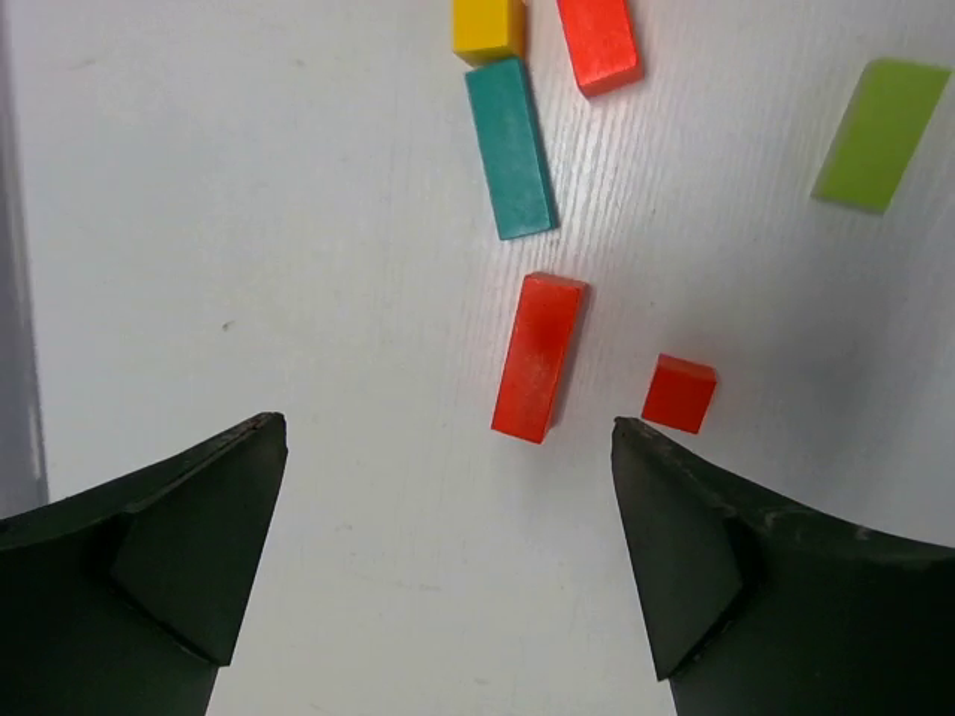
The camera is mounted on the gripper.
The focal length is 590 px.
Input: If the photo is flipped horizontally, on which side of the yellow cube at pixel 490,26 would the green bar at pixel 881,134 appear: left or right?
A) right B) left
Output: B) left
Input: Does moving the teal bar at pixel 511,146 a short way to the right in the image take it farther from the small red cube at pixel 679,393?
A) yes B) no
Output: B) no
Input: Discarding the one that sits higher in the picture, which of the small red cube at pixel 679,393 or the short red block at pixel 599,42 is kept?
A) the small red cube B) the short red block
Output: A) the small red cube
Input: To separate the small red cube at pixel 679,393 from the gripper, is it good advice to move the small red cube at pixel 679,393 toward the camera image's left?
A) yes B) no
Output: B) no
Input: Suppose a calibration error shifted a marker from the green bar at pixel 881,134 to the yellow cube at pixel 490,26. In which direction is the shift, right or left?
A) right B) left
Output: B) left
Input: If the gripper moved sideways into the short red block at pixel 599,42, which side of the gripper, left or right, would trail behind the contact, as the camera sees it?
A) right B) left
Output: B) left
